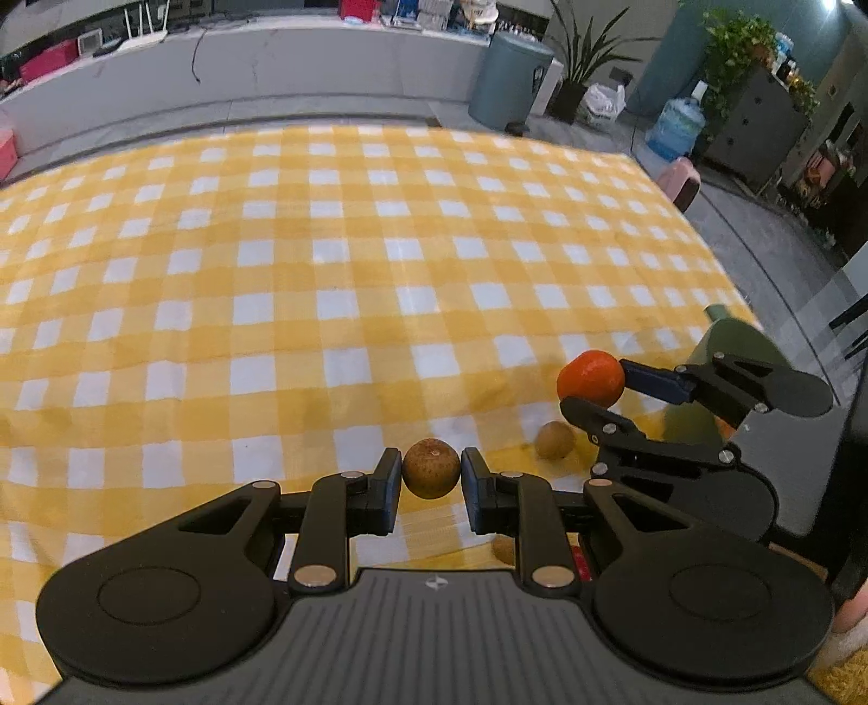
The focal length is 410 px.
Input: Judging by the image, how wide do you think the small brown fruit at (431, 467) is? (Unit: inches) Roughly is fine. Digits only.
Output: 1
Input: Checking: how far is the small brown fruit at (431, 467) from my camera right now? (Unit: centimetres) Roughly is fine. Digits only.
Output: 15
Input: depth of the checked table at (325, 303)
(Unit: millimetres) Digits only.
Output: 289
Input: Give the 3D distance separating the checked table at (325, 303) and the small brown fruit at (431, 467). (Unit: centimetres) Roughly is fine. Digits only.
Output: 18
